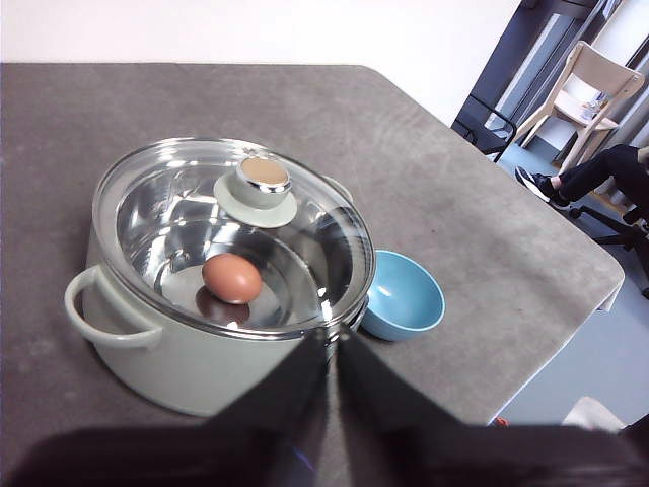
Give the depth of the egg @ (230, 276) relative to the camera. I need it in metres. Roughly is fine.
0.41 metres
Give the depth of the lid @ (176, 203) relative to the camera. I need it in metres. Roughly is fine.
0.45 metres
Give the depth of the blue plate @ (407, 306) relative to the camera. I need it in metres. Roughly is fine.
0.56 metres
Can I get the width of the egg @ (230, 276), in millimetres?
58 millimetres
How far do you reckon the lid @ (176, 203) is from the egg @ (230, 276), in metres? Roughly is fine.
0.10 metres
